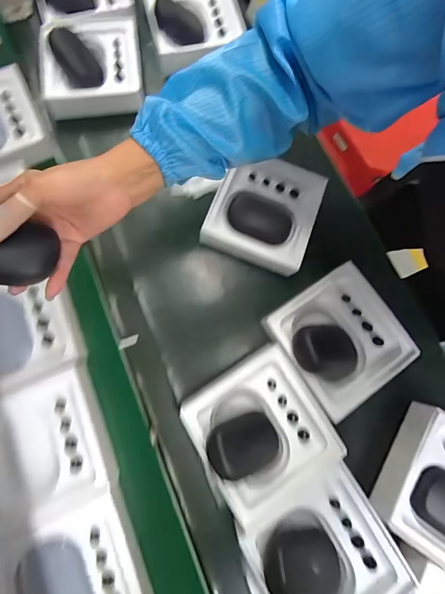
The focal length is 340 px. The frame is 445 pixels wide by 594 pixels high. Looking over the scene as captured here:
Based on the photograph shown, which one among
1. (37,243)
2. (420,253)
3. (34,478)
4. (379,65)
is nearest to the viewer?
(379,65)

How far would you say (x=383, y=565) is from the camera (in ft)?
1.382

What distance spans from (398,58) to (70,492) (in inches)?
19.50

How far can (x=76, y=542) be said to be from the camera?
400mm

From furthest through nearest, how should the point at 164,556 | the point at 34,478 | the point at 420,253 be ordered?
1. the point at 420,253
2. the point at 164,556
3. the point at 34,478

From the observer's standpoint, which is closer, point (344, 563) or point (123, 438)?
point (344, 563)

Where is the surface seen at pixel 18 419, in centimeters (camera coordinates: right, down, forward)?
(-22.7, 12.9, 40.3)

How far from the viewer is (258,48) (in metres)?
0.282

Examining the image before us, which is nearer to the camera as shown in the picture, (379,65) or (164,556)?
(379,65)

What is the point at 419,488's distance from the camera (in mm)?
429

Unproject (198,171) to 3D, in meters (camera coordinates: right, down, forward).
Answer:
(-0.023, -0.119, 0.303)

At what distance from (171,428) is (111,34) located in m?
0.567

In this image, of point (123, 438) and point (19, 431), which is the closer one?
point (19, 431)

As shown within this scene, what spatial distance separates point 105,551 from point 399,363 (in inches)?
14.93

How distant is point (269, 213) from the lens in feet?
1.496

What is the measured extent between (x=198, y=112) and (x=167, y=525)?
0.577m

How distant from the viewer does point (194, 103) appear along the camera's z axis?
285mm

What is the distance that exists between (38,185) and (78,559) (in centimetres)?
37.9

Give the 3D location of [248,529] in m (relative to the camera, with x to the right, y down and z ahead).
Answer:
(0.025, 0.228, 0.401)

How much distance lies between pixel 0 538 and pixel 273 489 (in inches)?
11.13

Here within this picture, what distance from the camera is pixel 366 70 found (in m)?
0.240

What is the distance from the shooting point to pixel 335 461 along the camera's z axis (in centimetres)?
42.5

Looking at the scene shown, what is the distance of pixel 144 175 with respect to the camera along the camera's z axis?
0.290 meters
